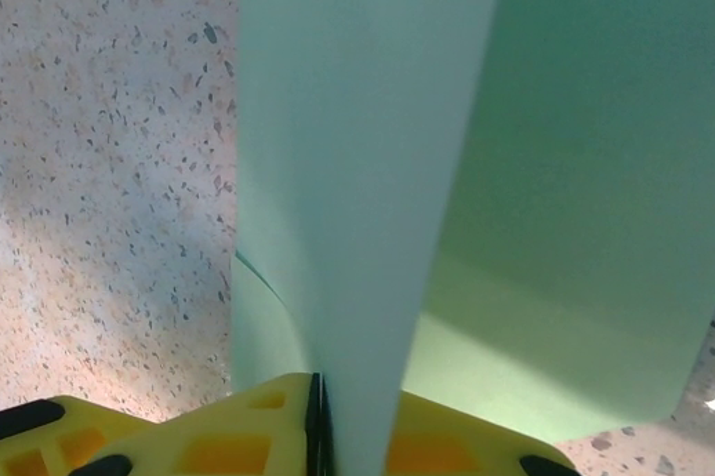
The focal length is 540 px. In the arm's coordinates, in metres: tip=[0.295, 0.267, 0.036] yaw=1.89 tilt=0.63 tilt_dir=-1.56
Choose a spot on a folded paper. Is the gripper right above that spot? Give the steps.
Folded paper: at (354, 138)
Where the gripper would land: (396, 331)
Offset right in the picture ≈ -0.007 m
Offset up in the picture ≈ 0.041 m
Picture right, in the arm's axes = (cos(yaw), sin(yaw)) = (cos(1.89), sin(1.89)) = (-0.314, 0.949)
Picture up, in the arm's axes = (-sin(yaw), cos(yaw)) = (-0.949, -0.314)
Move = offset right × picture right + offset up × picture up = -0.007 × (-0.314, 0.949) + 0.041 × (-0.949, -0.314) = (-0.037, -0.020) m
New position = tip + move = (0.295, 0.267) + (-0.037, -0.020) = (0.258, 0.247) m
Distance to move = √((-0.037)² + (-0.020)²) = 0.042 m
Lined up (within 0.02 m)? 0.042 ≥ 0.02, so no
